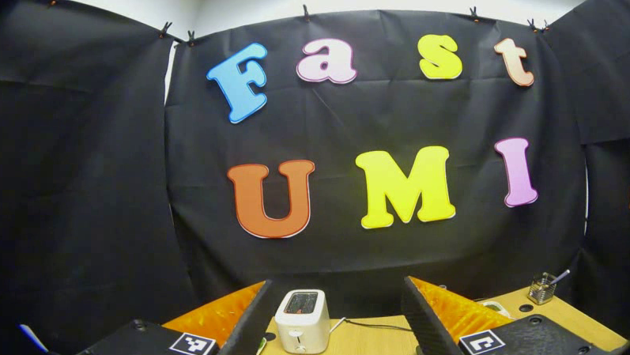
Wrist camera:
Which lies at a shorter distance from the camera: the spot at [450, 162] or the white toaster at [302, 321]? The white toaster at [302, 321]
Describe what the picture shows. A gripper with orange and black fingers faces a wooden surface with a white appliance on it, in front of a black curtain decorated with large colorful letters.
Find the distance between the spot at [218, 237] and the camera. ~84.3 cm
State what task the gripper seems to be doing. The gripper seems to be approaching a small white appliance that looks like a toaster.
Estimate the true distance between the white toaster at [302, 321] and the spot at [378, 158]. ~60.2 cm
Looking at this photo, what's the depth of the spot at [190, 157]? ~85.4 cm
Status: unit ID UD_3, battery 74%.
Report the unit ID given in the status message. The unit ID is UD_3.
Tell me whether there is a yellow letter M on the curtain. Yes, there is a yellow letter M on the curtain.
